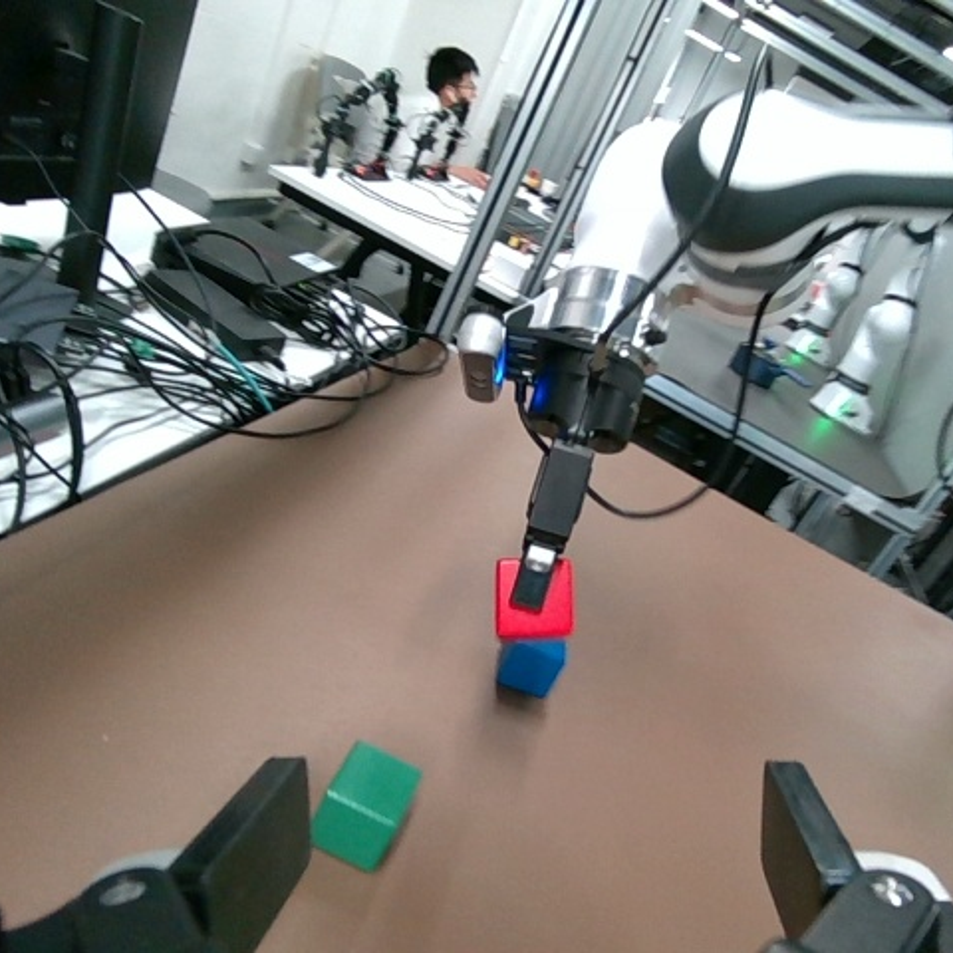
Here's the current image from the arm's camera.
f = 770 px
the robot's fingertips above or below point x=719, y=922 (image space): above
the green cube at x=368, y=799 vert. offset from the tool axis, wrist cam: 16.3 cm down
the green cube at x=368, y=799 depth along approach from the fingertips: 30.5 cm
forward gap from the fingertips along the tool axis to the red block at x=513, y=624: 40.7 cm
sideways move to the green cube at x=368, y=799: 12.9 cm left
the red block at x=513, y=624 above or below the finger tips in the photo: above
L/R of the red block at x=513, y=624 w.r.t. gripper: left
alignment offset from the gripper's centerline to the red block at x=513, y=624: 4.6 cm left; 7.8 cm down
